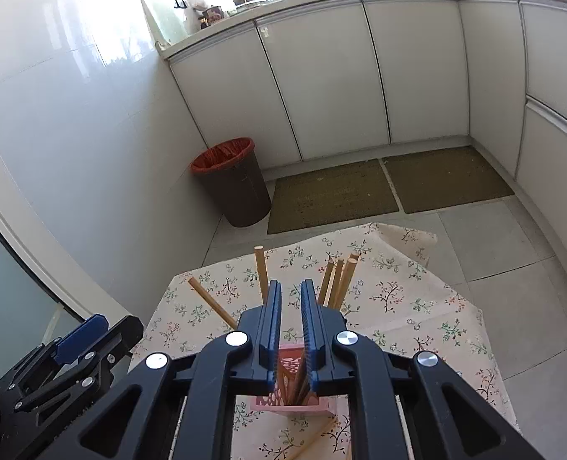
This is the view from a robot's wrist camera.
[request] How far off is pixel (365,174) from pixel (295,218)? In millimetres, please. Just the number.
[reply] 367
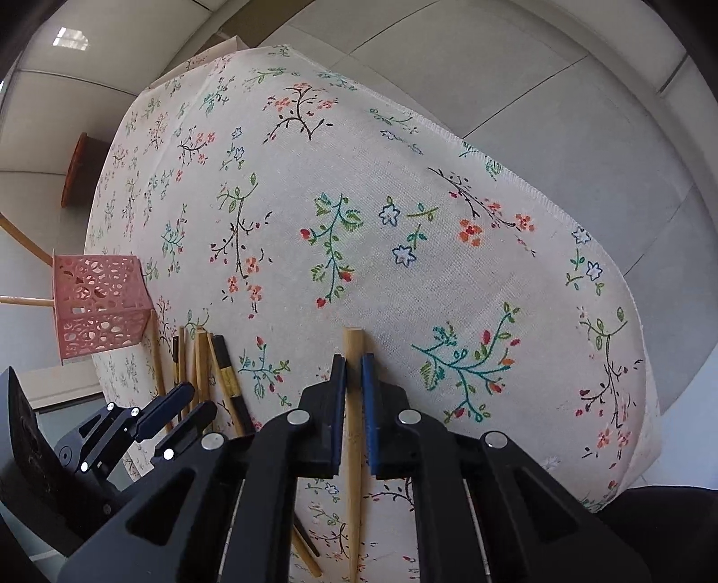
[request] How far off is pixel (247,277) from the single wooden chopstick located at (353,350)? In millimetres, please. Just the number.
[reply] 75
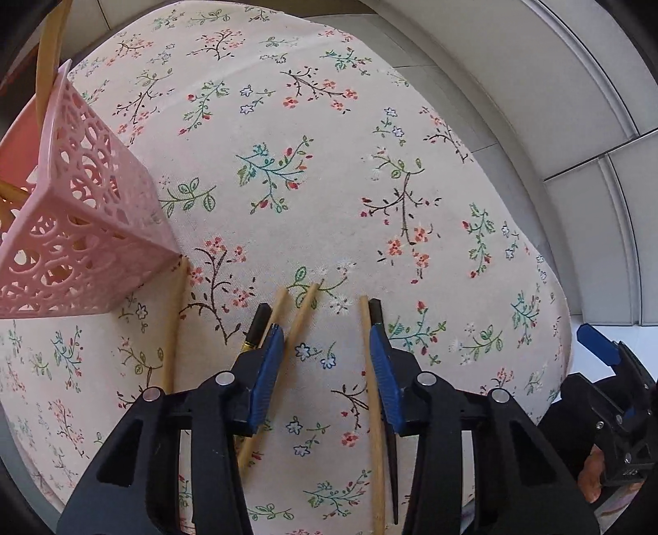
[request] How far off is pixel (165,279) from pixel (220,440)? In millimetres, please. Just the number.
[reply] 101
